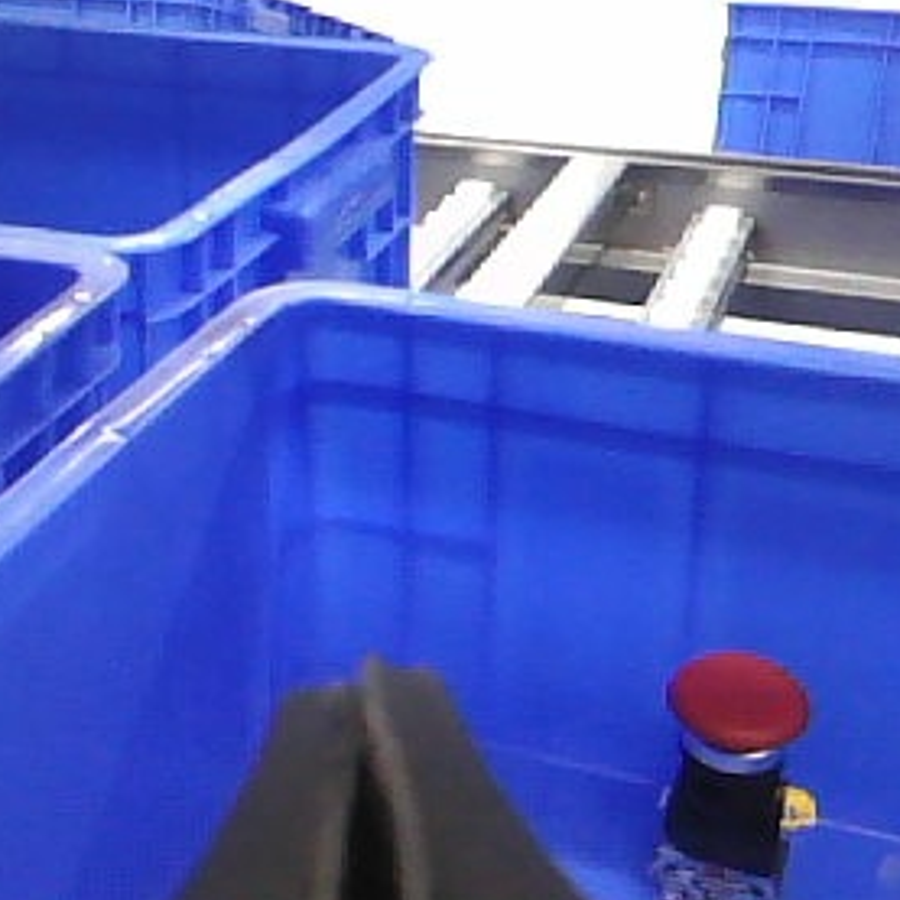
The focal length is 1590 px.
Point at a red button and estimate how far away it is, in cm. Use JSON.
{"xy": [742, 700], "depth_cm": 42.2}
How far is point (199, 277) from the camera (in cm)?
54.6
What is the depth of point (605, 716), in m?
0.49
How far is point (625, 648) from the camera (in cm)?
48.2
